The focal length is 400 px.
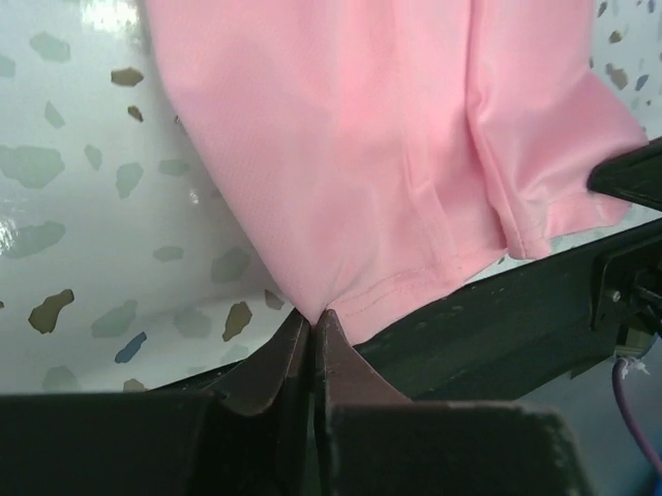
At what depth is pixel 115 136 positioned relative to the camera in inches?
5.74

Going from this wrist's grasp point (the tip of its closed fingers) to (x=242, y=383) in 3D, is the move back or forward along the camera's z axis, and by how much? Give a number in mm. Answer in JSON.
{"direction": "back", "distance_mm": 68}

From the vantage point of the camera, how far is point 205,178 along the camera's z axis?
0.542 ft

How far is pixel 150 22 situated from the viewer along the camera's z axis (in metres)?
0.138

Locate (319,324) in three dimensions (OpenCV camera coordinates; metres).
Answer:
(-0.006, 0.022, 0.123)

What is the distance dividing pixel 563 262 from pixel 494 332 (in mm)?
80

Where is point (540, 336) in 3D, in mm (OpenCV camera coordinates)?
(158, 66, 313)

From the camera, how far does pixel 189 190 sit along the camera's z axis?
164mm

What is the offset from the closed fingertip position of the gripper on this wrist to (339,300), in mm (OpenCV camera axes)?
(9, -3, 33)

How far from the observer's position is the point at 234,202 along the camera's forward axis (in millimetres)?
158

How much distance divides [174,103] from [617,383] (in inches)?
18.57

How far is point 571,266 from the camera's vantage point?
311 mm

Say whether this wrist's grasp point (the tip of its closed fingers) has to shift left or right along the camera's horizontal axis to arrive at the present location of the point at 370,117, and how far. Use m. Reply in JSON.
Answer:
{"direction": "right", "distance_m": 0.024}

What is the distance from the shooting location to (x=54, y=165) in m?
0.139

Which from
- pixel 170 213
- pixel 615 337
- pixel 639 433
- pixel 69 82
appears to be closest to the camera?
pixel 69 82

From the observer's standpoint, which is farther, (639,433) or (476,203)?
(639,433)

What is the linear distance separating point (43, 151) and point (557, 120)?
0.780ft

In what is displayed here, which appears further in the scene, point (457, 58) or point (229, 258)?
point (457, 58)

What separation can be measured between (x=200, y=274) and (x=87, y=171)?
5.8 centimetres

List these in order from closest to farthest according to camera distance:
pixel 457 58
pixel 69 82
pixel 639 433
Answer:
1. pixel 69 82
2. pixel 457 58
3. pixel 639 433

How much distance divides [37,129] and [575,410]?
451mm

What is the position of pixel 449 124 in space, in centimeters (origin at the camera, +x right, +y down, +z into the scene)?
(5.9, -6.7, 21.2)

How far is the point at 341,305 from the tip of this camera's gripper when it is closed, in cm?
3.5

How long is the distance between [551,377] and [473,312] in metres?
0.133

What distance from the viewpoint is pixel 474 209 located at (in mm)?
224

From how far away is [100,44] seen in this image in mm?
137
